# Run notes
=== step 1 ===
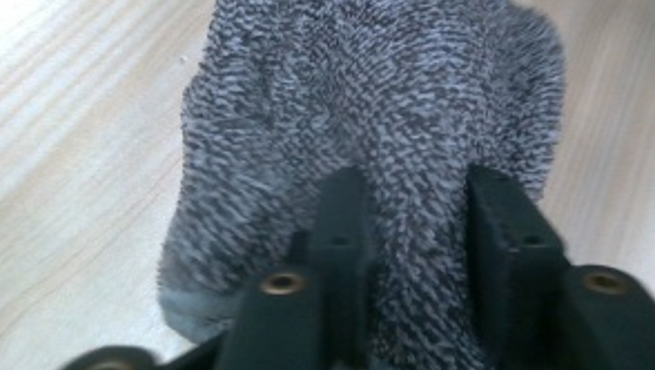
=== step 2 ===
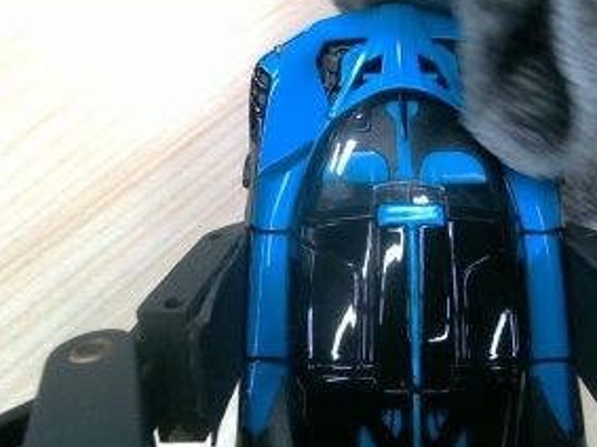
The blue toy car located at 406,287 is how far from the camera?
3.0 in.

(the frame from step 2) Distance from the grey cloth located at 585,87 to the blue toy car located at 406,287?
2.2 in.

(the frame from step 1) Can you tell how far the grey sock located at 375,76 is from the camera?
3.6 in.

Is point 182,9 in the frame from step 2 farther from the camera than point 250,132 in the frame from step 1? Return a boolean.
True

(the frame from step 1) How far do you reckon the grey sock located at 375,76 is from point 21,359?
4.4 in.

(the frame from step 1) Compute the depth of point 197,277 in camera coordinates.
3.7 in.

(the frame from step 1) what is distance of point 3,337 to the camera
5.1 in.

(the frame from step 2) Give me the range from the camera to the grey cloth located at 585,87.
3.3 in.

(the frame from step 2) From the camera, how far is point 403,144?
3.3 in.

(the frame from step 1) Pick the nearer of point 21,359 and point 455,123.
Point 455,123.

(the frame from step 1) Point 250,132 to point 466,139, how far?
1.7 in.

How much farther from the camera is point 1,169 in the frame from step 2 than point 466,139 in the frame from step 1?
3.6 in.

